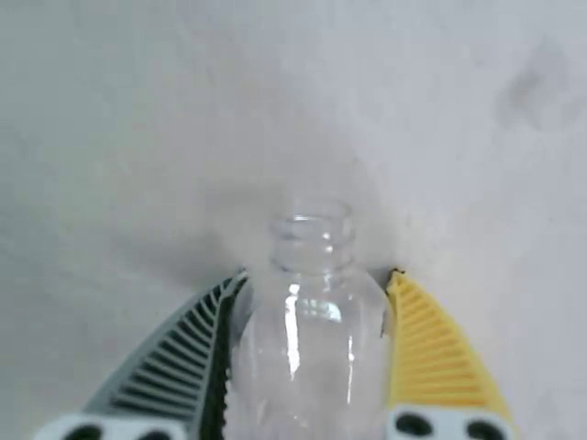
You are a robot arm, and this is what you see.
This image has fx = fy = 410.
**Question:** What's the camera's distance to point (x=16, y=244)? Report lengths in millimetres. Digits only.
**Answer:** 139

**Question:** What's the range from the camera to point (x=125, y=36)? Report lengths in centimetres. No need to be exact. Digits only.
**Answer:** 11

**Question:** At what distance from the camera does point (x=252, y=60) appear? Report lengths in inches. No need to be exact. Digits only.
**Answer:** 5

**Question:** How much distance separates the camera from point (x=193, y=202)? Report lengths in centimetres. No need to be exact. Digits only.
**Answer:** 13

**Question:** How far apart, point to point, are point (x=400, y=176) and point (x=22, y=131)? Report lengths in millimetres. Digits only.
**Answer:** 116

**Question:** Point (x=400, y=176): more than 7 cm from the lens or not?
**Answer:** Yes.

